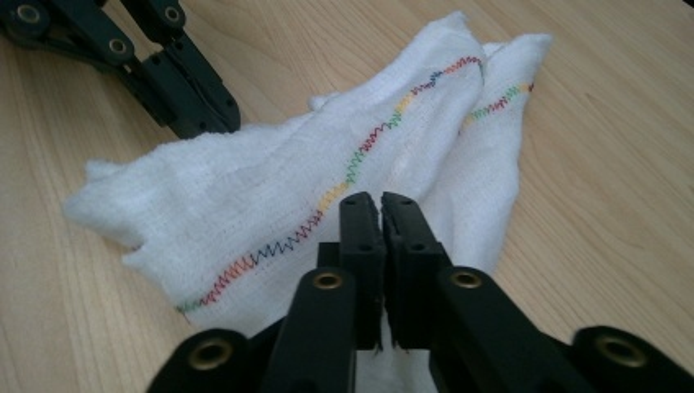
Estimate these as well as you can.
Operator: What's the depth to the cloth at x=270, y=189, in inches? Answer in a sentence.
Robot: From the viewpoint of this photo, the cloth at x=270, y=189 is 4.0 in away.
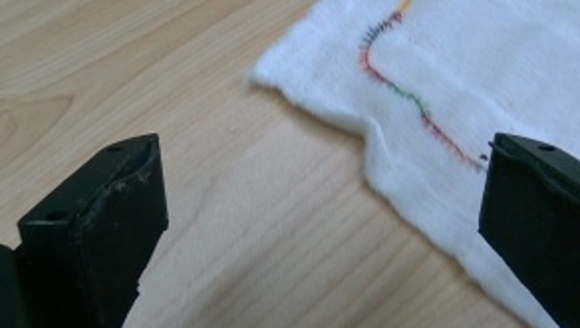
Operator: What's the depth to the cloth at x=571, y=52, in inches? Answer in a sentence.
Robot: From the viewpoint of this photo, the cloth at x=571, y=52 is 6.4 in away.
